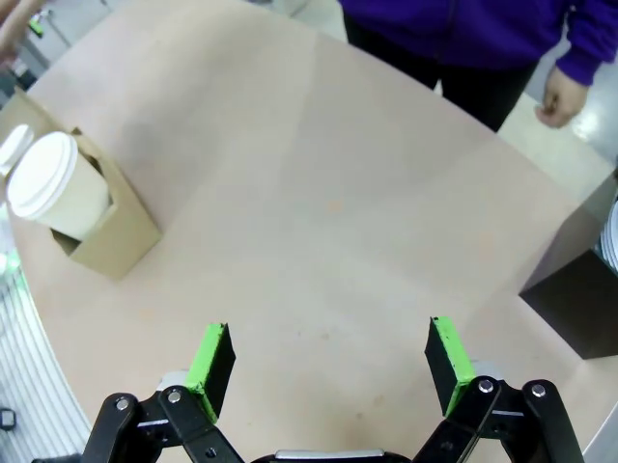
closest to lens, pixel (124, 25) or pixel (313, 179) = Pixel (313, 179)
camera-to-pixel (163, 97) distance = 0.48 m
pixel (482, 27) z-depth = 0.35 m
greater camera distance (pixel (169, 291), pixel (559, 381)) = Pixel (169, 291)
pixel (369, 376) camera depth = 0.31 m
